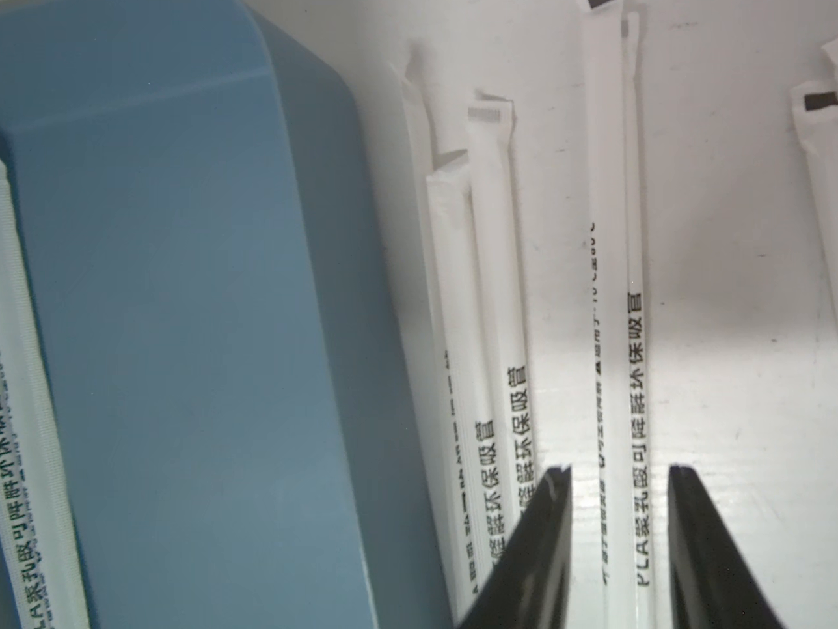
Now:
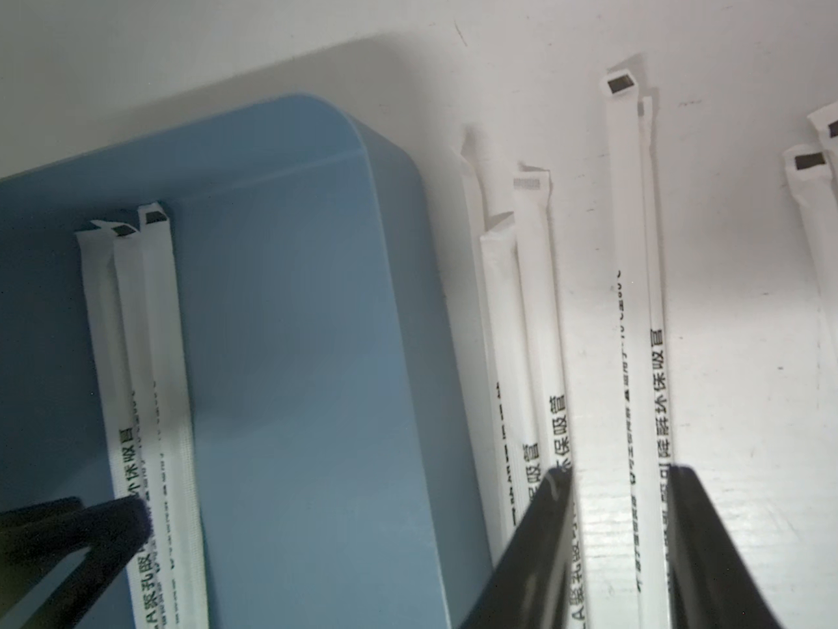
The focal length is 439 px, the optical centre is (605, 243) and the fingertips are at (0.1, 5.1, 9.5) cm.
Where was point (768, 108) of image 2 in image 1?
[776, 36]
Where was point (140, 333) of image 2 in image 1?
out of view
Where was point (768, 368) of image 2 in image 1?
[760, 340]
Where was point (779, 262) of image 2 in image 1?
[779, 219]
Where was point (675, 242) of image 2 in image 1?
[660, 191]
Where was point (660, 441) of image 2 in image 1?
[634, 420]
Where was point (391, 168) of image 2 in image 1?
[312, 92]
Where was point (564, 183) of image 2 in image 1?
[530, 117]
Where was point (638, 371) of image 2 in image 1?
[612, 340]
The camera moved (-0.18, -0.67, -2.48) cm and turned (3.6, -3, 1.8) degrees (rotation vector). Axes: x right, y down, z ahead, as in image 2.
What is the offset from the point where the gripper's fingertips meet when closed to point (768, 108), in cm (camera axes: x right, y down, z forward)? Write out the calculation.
Match in image 1: (776, 36)
Lens distortion: small
With the camera's turn undone = (776, 36) rotated by (-3.6, 3, -1.8) degrees = (792, 59)
Disparity in y = 59 − 108 = -49 px
Pixels from centre = 59 − 243 = -184 px
Depth = (focal length × move down − pixels from centre × move ahead) ÷ disparity = (439 × (-0.67) − (-184) × (-2.48)) ÷ (-49) = (-294.13 − 456.32) ÷ (-49) = -750.45 ÷ (-49) = 15.3 cm
Right of the camera ≈ 5.7 cm
Down from the camera ≈ -4.4 cm
Offset = (right, down, depth) − fingertips = (5.7, -4.4, 15.3) − (0.1, 5.1, 9.5) = (5.6, -9.5, 5.8) cm
If I closed now, would that point be between the fingertips? no
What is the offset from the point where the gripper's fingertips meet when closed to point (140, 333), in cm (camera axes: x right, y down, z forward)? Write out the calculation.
Match in image 1: out of view, so can't triangulate
Estimated depth ≈ 18.7 cm
Right of the camera ≈ -19.9 cm
Down from the camera ≈ 3.6 cm
Offset = (right, down, depth) − fingertips = (-19.9, 3.6, 18.7) − (0.1, 5.1, 9.5) = (-20.0, -1.5, 9.2) cm
If I closed now, would that point be between the fingertips? no
